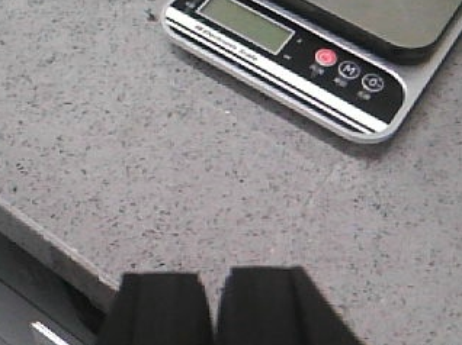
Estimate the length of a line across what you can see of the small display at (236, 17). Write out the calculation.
True size ~ 5.4 cm
Opposite edges: (205, 0), (286, 44)
Size in pixels = sqrt((286 - 205)**2 + (44 - 0)**2) = 92 px
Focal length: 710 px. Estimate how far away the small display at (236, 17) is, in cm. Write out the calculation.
Distance from the camera = focal length * true size / size in pixels = 710 * 5.4 / 92 = 41.7 cm
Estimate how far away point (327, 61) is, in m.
0.39
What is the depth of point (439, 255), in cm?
35.3
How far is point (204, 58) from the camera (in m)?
0.40
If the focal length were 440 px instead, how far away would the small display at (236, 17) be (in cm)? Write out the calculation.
Distance from the camera = focal length * true size / size in pixels = 440 * 5.4 / 92 = 25.8 cm
